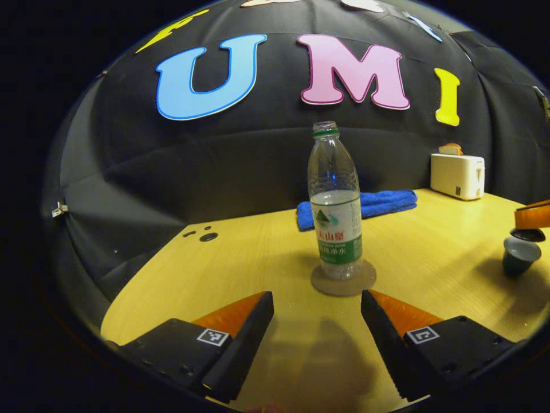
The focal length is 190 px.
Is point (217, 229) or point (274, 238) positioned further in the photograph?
point (217, 229)

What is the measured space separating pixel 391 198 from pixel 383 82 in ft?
1.344

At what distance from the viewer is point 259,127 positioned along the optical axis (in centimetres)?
43.5

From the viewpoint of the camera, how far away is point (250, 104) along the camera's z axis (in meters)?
0.400

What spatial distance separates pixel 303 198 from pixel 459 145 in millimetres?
765

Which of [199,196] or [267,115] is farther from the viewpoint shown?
[199,196]

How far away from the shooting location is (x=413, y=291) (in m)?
0.159

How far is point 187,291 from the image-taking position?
25.0 cm

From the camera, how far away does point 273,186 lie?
527 millimetres

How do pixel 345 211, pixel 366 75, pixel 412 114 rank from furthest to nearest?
pixel 412 114
pixel 366 75
pixel 345 211

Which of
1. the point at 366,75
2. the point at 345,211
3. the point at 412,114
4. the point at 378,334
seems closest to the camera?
the point at 378,334

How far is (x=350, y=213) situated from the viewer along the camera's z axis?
0.198m

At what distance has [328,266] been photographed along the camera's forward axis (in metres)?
0.233

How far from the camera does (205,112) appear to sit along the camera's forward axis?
1.289ft

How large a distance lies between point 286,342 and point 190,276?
226mm

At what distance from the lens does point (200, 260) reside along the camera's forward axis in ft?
1.142

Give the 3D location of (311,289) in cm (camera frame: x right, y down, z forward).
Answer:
(4.6, 12.9, 22.4)

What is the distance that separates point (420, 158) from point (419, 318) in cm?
67.2

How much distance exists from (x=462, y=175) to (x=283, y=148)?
591mm

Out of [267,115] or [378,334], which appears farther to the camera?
[267,115]

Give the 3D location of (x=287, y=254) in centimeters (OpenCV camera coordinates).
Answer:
(2.0, 10.0, 32.4)

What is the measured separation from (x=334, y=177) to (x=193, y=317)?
10.94 inches

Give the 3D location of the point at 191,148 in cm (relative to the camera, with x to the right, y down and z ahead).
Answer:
(-23.8, -17.8, 44.6)
